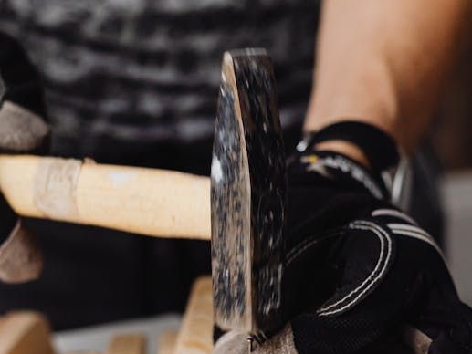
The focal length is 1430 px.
### The hammer head length?
12.3 cm

### Find the true width of the hammer head.
3.1 cm

### How far would I have to move to get from the glove cuff near <359, 139> to the dark trouser near <95, 264> in a straight line?
31.6 cm

### farther from camera: the hammer head or the dark trouser?
the dark trouser

### Seen from the camera, which is farther off, the glove cuff near <359, 139> or the black work glove near <368, 323>?
the glove cuff

